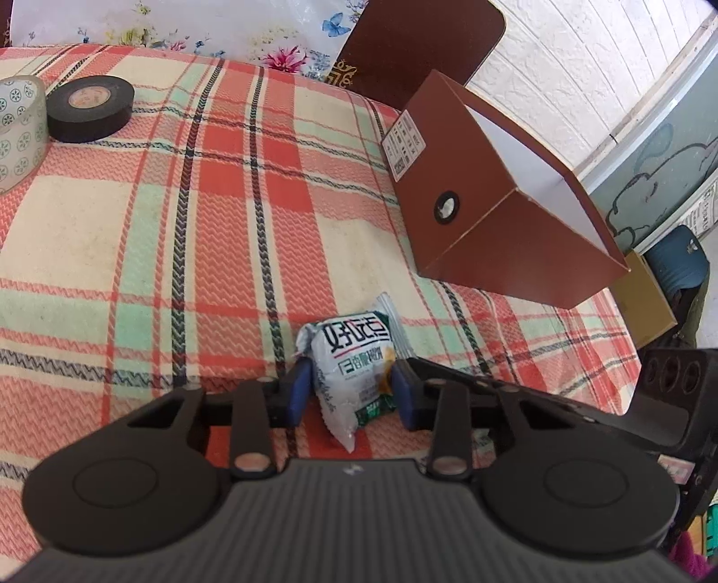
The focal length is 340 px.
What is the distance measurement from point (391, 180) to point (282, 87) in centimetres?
16.1

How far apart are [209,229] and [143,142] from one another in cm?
9.3

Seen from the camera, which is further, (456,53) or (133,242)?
(456,53)

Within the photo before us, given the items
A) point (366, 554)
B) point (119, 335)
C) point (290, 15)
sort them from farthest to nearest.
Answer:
1. point (290, 15)
2. point (119, 335)
3. point (366, 554)

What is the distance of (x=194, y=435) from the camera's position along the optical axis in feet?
0.238

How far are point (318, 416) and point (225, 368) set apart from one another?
0.161ft

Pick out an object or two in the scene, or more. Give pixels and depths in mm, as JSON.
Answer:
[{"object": "tablecloth", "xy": [189, 251], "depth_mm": 165}, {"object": "woven plaid worktop", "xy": [180, 224], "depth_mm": 171}, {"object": "brown cardboard box", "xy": [485, 215], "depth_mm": 202}, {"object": "crinkled white foil snack packet", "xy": [355, 372], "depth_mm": 140}, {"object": "black tape roll", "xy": [90, 108], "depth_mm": 157}]

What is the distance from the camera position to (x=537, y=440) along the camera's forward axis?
0.062 meters

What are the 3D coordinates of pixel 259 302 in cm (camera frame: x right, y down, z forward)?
(-4.8, 0.7, 17.1)

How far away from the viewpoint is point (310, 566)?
3.7 cm

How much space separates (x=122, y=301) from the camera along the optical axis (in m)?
0.132

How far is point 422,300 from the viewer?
239 millimetres

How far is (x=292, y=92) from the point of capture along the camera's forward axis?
1.046ft

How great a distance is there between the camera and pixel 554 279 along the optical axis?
0.963 ft

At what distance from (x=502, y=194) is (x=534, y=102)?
50.9cm

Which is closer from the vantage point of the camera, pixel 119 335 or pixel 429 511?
pixel 429 511

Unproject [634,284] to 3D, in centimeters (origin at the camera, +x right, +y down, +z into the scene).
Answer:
(118.0, -2.0, 101.5)

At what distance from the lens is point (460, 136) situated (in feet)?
0.747
